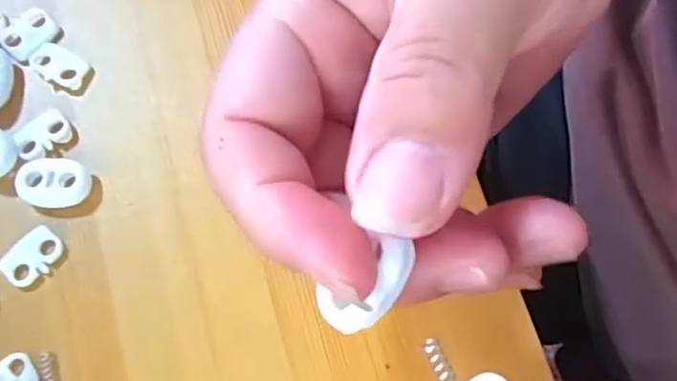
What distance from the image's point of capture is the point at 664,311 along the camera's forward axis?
0.779 ft

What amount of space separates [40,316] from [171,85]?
0.276ft

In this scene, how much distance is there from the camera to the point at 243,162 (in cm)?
11.2

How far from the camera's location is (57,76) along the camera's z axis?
0.691 ft

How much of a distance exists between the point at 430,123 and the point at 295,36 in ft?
0.109

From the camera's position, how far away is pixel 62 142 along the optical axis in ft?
0.668

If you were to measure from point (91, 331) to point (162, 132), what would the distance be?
0.067 m

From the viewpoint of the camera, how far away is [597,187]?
248mm

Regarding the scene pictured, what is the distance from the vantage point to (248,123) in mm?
116

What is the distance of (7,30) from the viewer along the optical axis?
0.215 meters

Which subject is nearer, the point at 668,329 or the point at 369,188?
the point at 369,188

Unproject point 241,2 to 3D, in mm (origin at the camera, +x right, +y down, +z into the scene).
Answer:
(-35, -67, 228)

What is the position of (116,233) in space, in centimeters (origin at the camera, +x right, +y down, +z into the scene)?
(-6.9, 1.3, 19.7)

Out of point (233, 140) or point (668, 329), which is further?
point (668, 329)

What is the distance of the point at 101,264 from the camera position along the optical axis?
0.636 ft

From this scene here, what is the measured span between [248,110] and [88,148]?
4.29 inches

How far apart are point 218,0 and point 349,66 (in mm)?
116

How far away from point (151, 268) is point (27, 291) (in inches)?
1.45

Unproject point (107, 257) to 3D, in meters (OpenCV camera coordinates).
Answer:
(-0.070, 0.021, 0.194)

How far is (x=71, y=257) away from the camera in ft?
0.637
